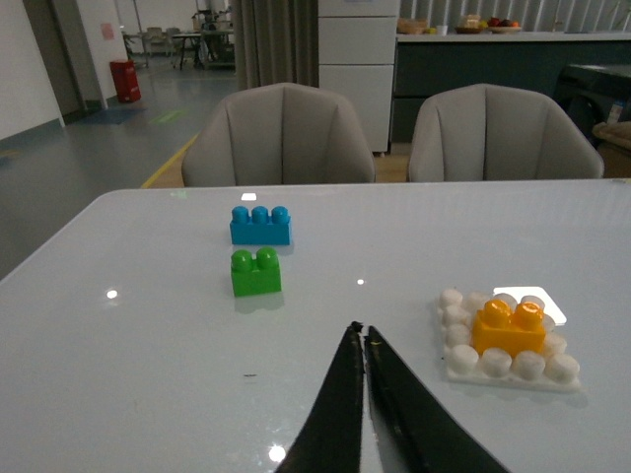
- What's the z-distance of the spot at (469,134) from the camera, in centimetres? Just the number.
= 103.8
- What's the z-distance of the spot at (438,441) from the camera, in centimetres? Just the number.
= 6.3
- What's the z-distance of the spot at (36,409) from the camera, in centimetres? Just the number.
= 38.3
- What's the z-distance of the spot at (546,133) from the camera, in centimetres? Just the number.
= 101.5
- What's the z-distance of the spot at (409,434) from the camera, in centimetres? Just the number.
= 6.5
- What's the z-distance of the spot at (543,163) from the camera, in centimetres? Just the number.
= 101.8
